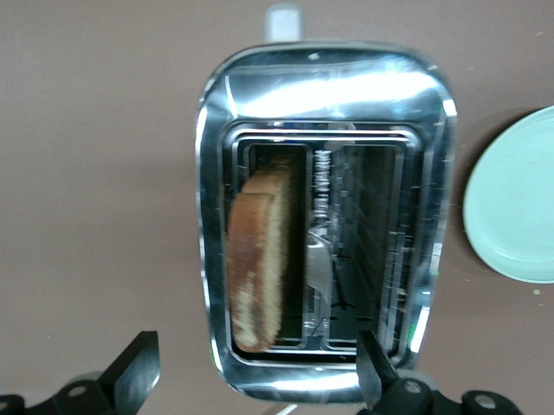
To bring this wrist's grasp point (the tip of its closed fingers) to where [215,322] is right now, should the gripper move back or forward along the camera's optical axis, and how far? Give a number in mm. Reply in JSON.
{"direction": "forward", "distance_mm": 59}

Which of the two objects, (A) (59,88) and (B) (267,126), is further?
(A) (59,88)

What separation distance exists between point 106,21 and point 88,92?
0.075m

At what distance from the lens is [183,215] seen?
1.301 feet

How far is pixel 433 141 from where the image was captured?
0.617ft

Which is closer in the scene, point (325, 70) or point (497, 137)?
point (325, 70)

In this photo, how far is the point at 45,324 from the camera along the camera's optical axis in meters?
0.450

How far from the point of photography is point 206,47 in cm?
34.4

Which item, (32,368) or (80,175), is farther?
(32,368)

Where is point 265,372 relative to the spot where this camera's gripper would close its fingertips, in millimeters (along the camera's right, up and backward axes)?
(0, -52, -72)

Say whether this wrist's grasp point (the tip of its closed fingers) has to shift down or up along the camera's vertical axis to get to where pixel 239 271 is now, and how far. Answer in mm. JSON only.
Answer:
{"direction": "up", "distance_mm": 33}

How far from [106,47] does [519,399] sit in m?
0.676

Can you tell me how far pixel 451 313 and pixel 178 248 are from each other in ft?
1.153

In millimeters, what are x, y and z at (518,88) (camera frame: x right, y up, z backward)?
(247, 127, -344)

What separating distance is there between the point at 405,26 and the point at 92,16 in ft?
1.044

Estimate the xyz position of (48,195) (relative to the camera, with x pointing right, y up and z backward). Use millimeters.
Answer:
(-276, 18, -397)

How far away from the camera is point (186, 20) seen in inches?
13.30

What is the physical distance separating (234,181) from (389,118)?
9.4cm

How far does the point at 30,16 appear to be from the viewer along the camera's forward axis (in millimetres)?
343

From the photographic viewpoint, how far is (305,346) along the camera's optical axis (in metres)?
0.231

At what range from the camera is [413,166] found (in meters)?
0.192

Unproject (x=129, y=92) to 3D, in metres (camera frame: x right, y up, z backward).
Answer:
(-0.162, 0.128, -0.359)

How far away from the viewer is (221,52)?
345 millimetres

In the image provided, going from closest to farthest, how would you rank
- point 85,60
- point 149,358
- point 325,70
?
point 149,358 → point 325,70 → point 85,60

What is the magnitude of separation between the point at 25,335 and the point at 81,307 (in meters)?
0.099

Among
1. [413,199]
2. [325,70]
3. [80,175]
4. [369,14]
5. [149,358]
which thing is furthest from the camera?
[80,175]

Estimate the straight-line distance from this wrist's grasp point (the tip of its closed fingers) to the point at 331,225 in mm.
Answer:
78
